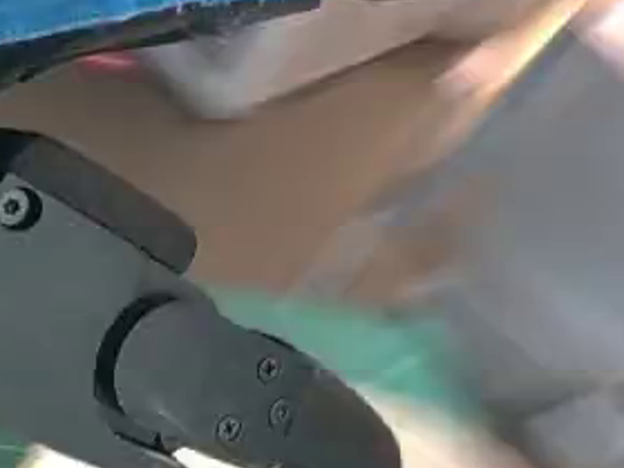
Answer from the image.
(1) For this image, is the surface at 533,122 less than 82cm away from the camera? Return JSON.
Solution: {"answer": false}
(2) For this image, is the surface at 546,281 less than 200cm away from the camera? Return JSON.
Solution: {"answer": true}
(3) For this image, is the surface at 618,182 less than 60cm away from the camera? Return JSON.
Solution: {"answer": false}
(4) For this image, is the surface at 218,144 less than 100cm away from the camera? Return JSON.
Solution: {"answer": false}
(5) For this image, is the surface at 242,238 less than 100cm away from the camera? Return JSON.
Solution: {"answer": false}
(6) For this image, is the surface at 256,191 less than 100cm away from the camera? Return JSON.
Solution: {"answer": false}
